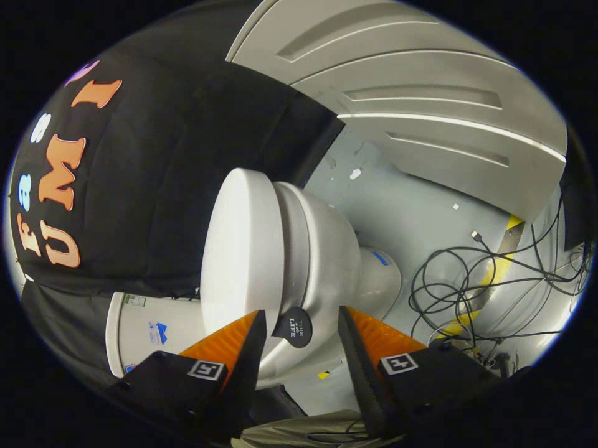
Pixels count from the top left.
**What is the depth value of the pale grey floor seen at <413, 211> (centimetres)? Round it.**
It's roughly 51 cm from the lens.

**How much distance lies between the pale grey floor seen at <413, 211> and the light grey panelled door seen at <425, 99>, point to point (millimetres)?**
Roughly 413 mm.

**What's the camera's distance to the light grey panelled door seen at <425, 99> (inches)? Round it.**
Estimated at 6 in.

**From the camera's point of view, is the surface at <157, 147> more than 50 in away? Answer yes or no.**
No

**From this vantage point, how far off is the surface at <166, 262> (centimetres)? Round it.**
Maybe 104 cm.

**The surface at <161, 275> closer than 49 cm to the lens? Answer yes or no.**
No

